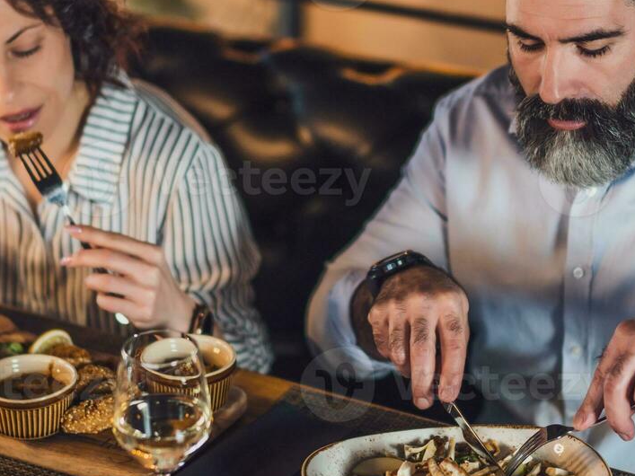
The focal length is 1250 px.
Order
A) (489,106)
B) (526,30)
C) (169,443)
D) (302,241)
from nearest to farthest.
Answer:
(169,443) → (526,30) → (489,106) → (302,241)

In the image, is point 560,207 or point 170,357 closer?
point 170,357

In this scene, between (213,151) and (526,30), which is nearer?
(526,30)

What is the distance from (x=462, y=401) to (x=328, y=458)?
2.78 feet

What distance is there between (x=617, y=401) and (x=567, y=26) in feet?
1.82

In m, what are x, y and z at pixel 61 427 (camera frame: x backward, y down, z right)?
(-1.54, 0.23, -0.31)

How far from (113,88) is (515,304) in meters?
0.79

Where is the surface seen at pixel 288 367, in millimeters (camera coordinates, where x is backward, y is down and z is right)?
(-2469, 255, -56)

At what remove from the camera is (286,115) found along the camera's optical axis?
248cm

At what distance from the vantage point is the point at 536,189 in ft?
6.28

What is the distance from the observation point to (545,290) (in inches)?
75.5

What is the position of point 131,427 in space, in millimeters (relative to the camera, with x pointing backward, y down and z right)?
(-1252, 188, -183)

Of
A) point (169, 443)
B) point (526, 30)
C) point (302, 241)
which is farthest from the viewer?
point (302, 241)

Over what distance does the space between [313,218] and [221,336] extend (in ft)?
1.58

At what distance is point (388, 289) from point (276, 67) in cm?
98

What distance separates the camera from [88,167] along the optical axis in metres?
2.13

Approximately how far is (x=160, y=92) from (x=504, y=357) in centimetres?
82

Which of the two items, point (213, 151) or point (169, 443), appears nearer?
point (169, 443)

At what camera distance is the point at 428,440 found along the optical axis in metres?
1.48

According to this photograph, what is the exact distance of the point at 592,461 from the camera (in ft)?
4.56

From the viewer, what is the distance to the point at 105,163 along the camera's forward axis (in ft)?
6.99

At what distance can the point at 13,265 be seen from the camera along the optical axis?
2.26 meters

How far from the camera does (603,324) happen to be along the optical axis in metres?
1.85
